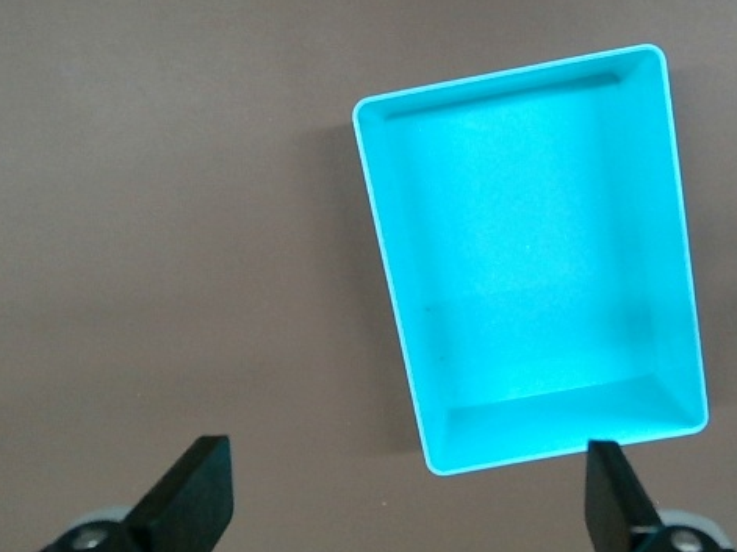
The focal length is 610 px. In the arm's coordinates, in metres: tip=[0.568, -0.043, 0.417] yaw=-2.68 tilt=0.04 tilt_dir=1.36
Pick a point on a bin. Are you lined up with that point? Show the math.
Bin: pixel (514, 74)
Going straight down, the gripper lands at: (449, 232)
Offset right in the image ≈ 0.052 m
Offset up in the image ≈ 0.135 m
Image right, in the arm's axes = (cos(yaw), sin(yaw)) = (cos(-2.68), sin(-2.68)) = (-0.895, -0.445)
Image up, in the arm's axes = (-sin(yaw), cos(yaw)) = (0.445, -0.895)
Move = offset right × image right + offset up × image up = 0.052 × (-0.895, -0.445) + 0.135 × (0.445, -0.895) = (0.014, -0.144) m
Target = tip + move = (0.568, -0.043) + (0.014, -0.144) = (0.582, -0.187) m
Length of the move = √(0.014² + (-0.144)²) = 0.145 m
Lined up (within 0.02 m)? 0.145 ≥ 0.02, so no
